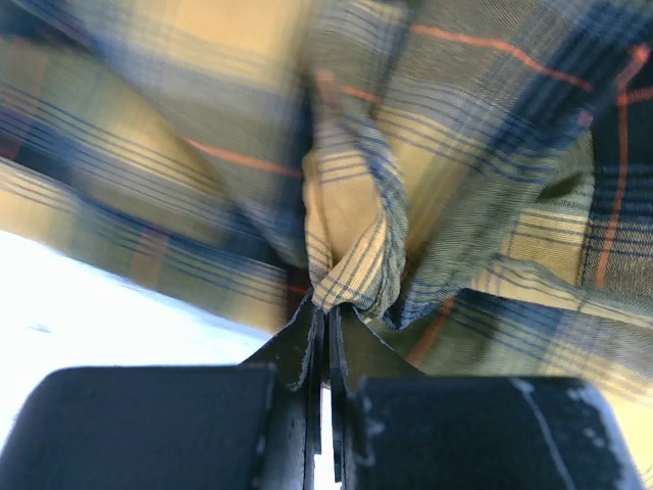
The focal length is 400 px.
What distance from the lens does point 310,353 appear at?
3.42 inches

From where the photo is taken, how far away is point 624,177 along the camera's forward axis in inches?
5.59

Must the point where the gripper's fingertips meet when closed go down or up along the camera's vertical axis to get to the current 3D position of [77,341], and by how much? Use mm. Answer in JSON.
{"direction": "down", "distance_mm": 23}

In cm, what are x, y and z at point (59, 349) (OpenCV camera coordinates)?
(-12.2, 4.6, 17.7)

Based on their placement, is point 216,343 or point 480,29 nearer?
point 480,29

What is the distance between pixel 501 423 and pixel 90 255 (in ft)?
0.562

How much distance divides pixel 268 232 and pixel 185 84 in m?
0.059

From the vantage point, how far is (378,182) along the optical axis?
124mm

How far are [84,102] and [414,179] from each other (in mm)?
127

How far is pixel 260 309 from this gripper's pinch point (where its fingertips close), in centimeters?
3.1

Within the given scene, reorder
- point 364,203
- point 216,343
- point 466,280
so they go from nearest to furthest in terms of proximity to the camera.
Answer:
point 364,203 → point 466,280 → point 216,343

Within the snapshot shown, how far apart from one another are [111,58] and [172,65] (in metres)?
0.023

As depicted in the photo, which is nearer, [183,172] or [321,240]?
[321,240]

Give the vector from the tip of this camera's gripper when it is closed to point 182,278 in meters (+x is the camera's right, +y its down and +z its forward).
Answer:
(-0.060, -0.006, 0.013)

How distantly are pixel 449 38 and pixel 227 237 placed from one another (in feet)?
0.357

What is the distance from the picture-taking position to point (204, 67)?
13.3cm

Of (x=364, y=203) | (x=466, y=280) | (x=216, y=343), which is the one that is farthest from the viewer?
(x=216, y=343)

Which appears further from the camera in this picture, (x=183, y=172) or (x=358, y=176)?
(x=183, y=172)

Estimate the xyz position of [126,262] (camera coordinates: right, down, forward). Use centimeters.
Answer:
(-8.4, 0.7, 16.2)

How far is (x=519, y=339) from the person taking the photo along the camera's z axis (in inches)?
6.27

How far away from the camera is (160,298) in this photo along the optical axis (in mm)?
170

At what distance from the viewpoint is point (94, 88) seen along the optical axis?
0.150 m

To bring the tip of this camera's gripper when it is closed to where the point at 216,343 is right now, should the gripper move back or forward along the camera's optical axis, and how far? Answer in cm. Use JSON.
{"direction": "forward", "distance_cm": 2.4}

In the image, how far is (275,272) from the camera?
0.533 ft

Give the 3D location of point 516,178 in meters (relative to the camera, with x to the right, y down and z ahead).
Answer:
(0.064, -0.024, 0.138)

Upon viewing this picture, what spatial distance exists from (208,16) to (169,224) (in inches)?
3.03

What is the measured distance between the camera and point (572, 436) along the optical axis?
30mm
